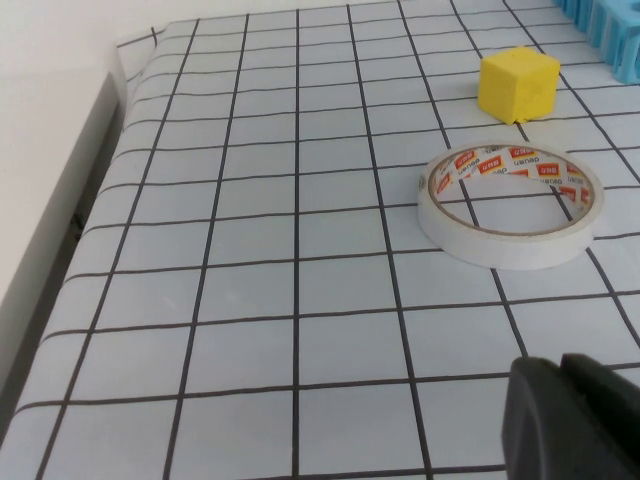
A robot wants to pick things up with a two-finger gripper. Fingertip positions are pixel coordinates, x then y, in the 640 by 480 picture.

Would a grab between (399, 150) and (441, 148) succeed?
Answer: No

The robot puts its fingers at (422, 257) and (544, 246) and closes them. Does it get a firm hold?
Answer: No

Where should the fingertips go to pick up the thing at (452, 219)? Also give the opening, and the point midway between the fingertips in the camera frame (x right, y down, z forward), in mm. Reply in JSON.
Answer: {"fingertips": [[400, 195], [455, 201]], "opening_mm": 33, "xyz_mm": [63, -29, 363]}

